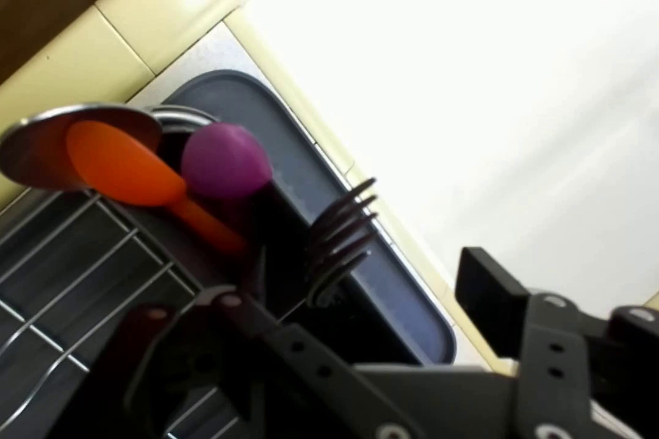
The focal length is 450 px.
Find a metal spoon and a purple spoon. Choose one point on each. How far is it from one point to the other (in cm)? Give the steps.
Metal spoon: at (27, 150), depth ≈ 12.2 cm
Purple spoon: at (226, 159), depth ≈ 15.5 cm
Difference in the image plane ≈ 5.0 cm
Depth difference = 15.5 − 12.2 = 3.3 cm
Straight-line distance = √(difference in the image plane² + depth difference²) = √(5.0² + 3.3²) = 6.0 cm
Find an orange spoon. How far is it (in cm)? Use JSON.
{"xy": [121, 162], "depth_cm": 14.5}
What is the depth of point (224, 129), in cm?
14.4
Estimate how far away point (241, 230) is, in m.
0.22
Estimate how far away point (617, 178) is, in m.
0.61
